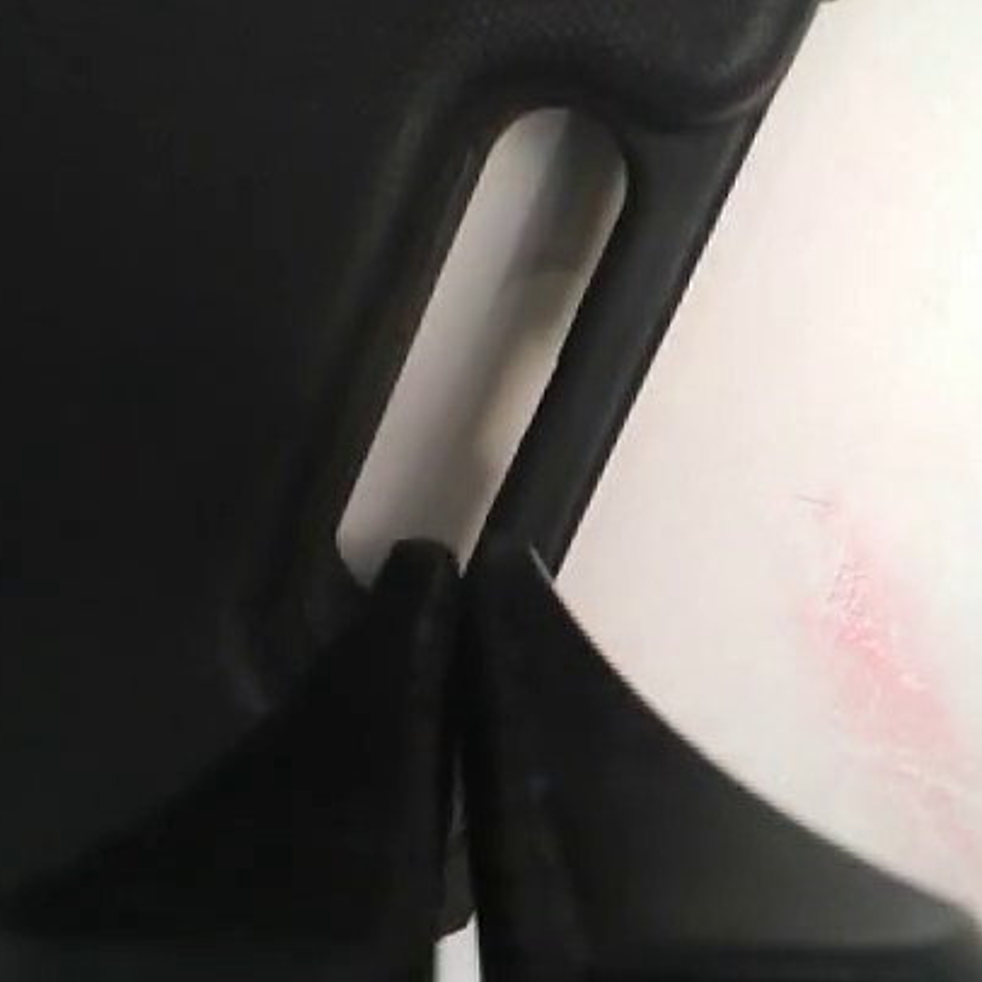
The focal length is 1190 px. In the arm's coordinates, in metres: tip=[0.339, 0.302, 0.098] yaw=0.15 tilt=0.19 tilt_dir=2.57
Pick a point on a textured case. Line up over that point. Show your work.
Textured case: at (85, 131)
Where the gripper would land: (511, 467)
Offset right in the image ≈ -0.063 m
Offset up in the image ≈ 0.051 m
Image right, in the arm's axes = (cos(yaw), sin(yaw)) = (cos(0.15), sin(0.15)) = (0.989, 0.149)
Image up, in the arm's axes = (-sin(yaw), cos(yaw)) = (-0.149, 0.989)
Move = offset right × image right + offset up × image up = -0.063 × (0.989, 0.149) + 0.051 × (-0.149, 0.989) = (-0.070, 0.041) m
Target = tip + move = (0.339, 0.302) + (-0.070, 0.041) = (0.269, 0.343) m
Distance to move = √((-0.070)² + 0.041²) = 0.081 m
Already lined up (within 0.02 m)? 0.081 ≥ 0.02, so no
